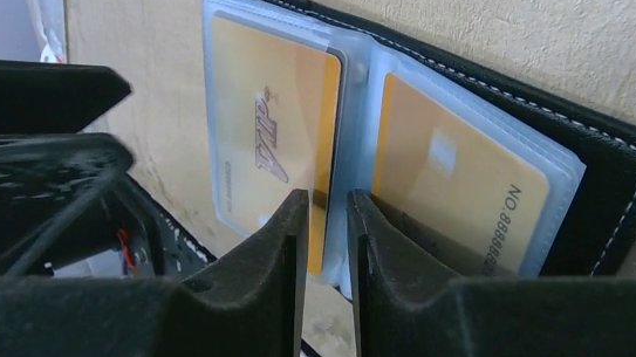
Which way must you shift to be aligned with the gold credit card located at <443, 172>: left or right?
Right
